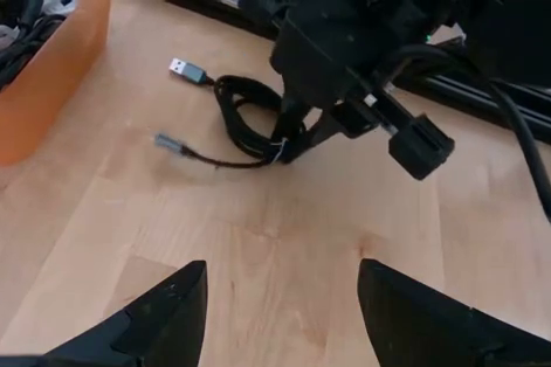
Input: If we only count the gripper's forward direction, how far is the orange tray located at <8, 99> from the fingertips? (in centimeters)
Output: 12.4 cm
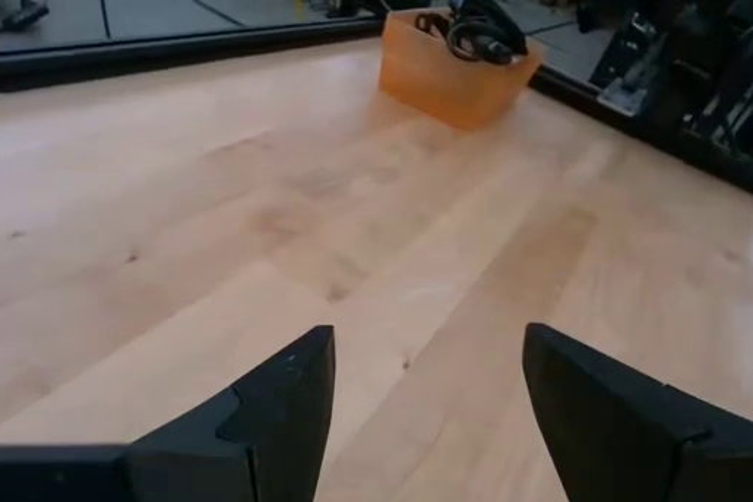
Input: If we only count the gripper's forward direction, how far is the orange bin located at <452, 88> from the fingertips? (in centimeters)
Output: 37.3 cm
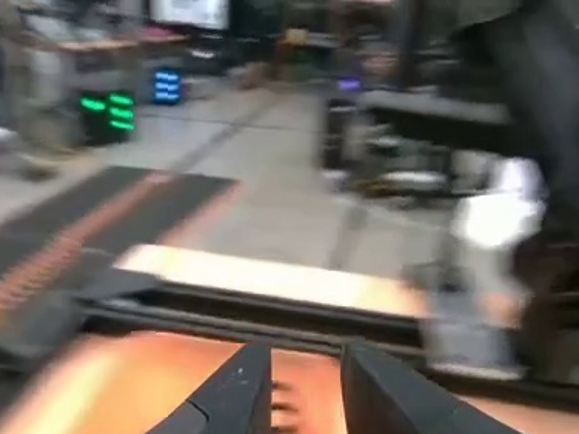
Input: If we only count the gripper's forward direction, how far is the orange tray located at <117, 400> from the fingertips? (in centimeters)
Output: 14.2 cm
